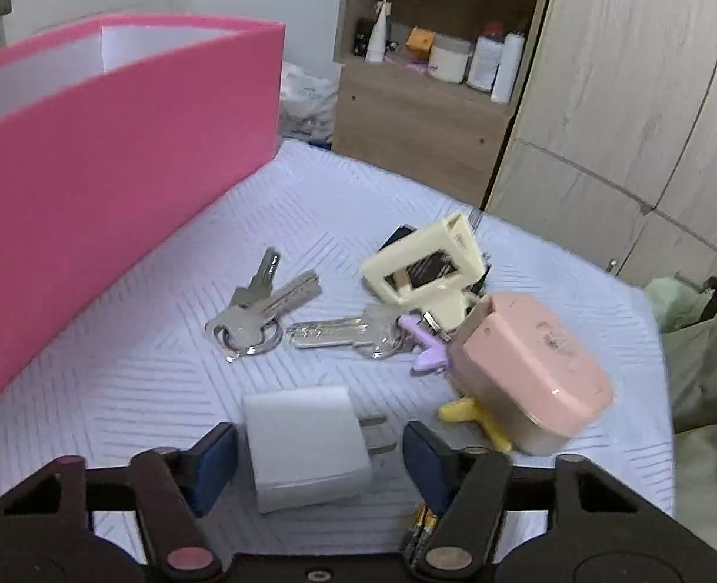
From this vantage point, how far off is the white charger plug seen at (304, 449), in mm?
122 mm
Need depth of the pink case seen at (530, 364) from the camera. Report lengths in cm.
15.2 cm
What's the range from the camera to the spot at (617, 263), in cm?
93.7 cm
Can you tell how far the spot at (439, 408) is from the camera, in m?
0.176 m
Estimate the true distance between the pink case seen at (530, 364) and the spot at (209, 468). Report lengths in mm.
116 mm
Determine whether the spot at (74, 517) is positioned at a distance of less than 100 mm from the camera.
yes
